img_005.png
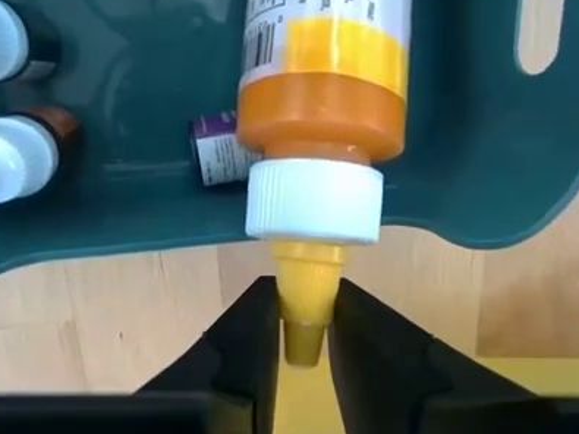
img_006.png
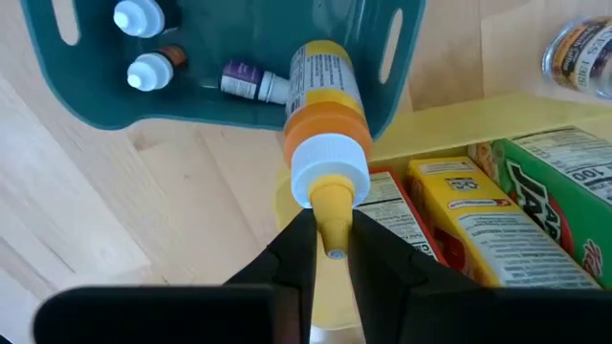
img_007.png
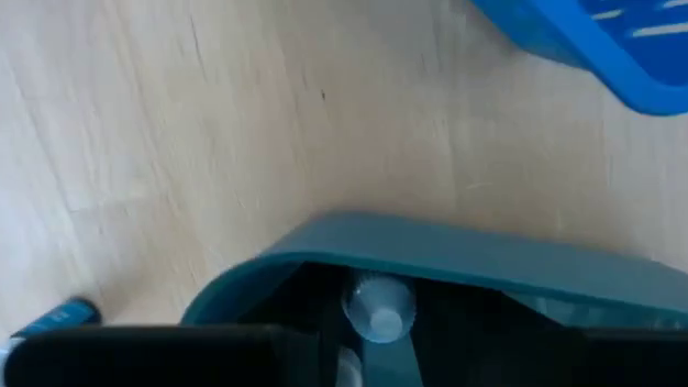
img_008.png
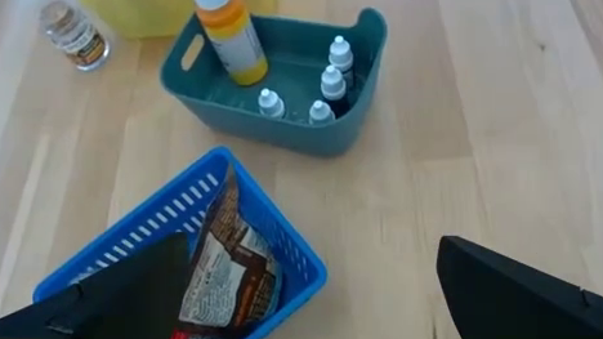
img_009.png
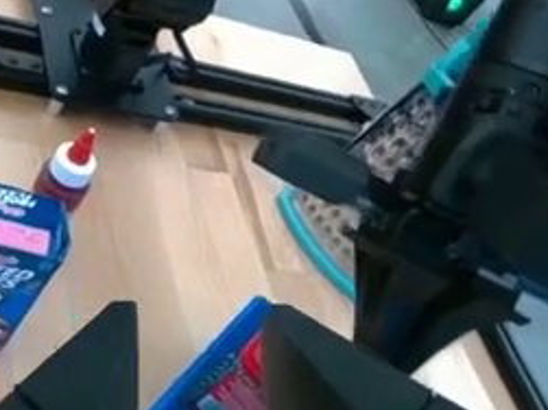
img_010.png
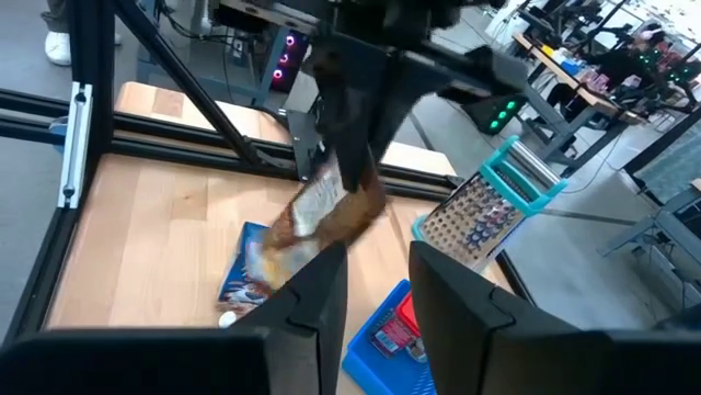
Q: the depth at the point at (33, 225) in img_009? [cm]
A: Roughly 35.2 centimeters.
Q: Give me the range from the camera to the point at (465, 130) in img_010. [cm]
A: About 348.0 centimeters.
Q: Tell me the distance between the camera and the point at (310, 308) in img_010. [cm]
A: 6.5 centimeters or so.
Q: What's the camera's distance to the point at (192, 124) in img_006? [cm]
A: 20.8 centimeters.
